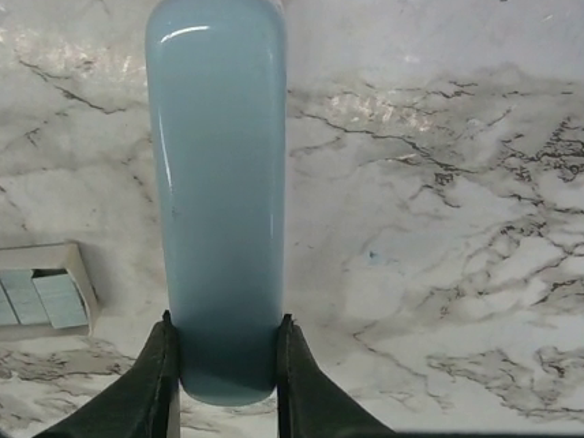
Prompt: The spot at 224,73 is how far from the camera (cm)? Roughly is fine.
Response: Approximately 10 cm.

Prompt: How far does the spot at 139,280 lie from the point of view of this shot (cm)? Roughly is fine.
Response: Around 18 cm.

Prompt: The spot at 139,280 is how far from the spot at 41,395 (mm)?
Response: That's roughly 76 mm.

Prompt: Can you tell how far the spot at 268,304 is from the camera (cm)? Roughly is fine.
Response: I'd say 13 cm.

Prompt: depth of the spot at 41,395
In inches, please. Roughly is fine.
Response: The camera is 8 in from the spot at 41,395.

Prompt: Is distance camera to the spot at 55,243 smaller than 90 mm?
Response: no

